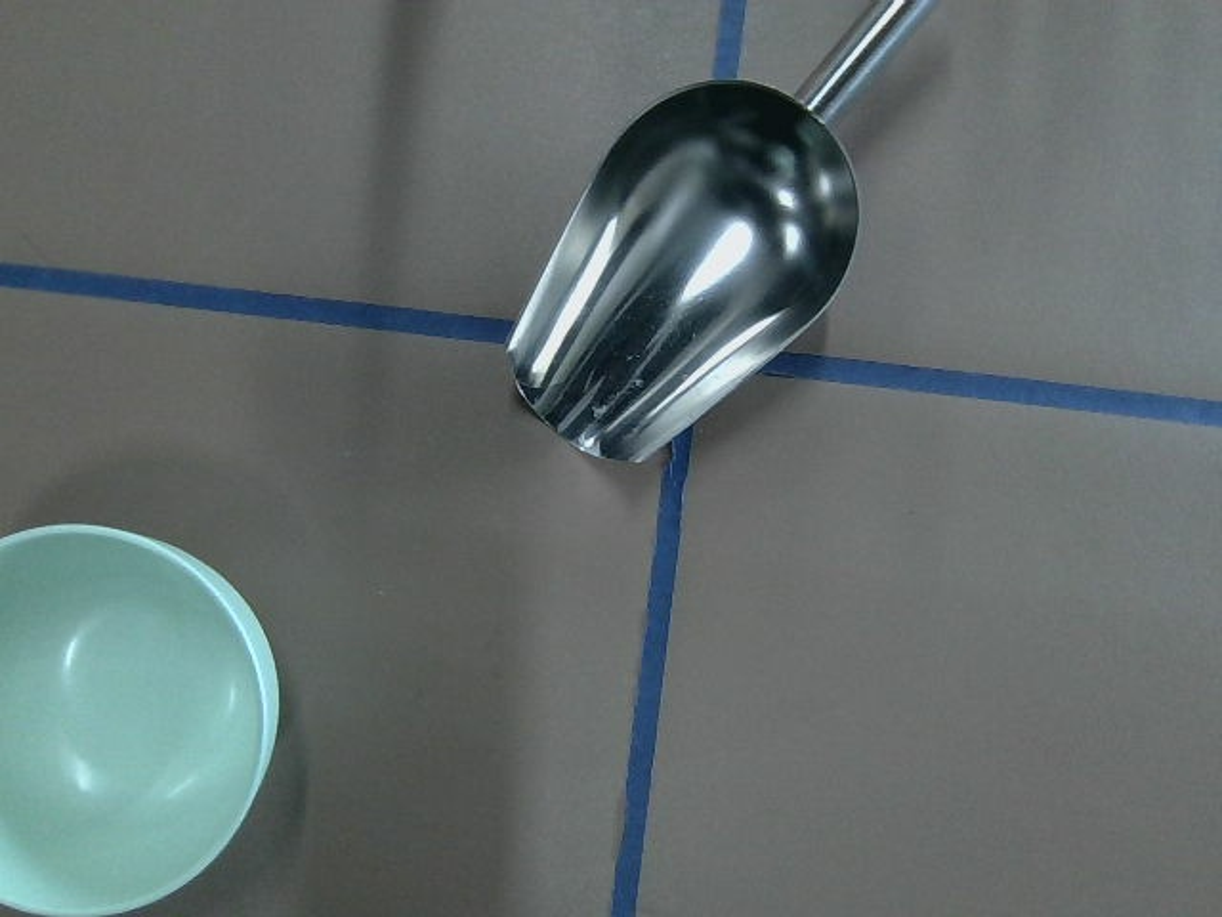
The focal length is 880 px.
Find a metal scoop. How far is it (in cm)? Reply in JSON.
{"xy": [690, 270], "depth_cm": 33.3}
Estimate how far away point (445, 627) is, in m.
0.358
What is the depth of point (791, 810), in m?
0.354
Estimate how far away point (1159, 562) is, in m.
0.352
